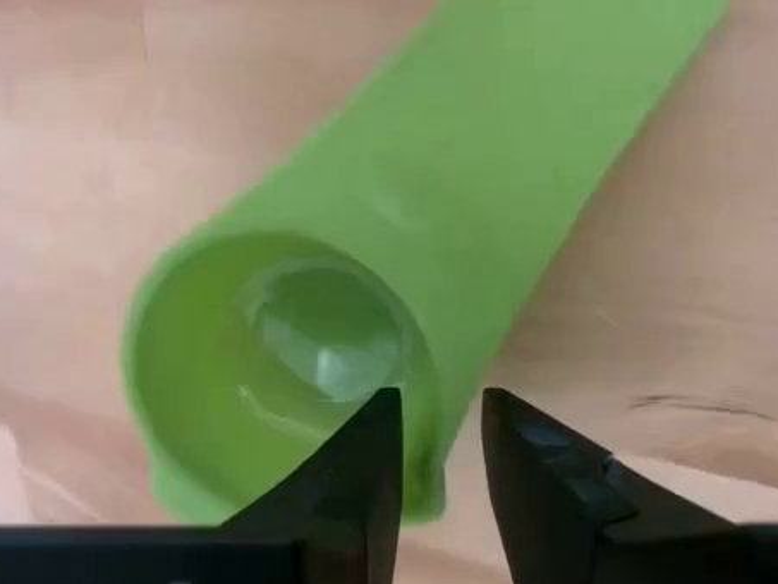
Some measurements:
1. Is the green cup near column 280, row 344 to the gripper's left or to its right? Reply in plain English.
I'm going with left.
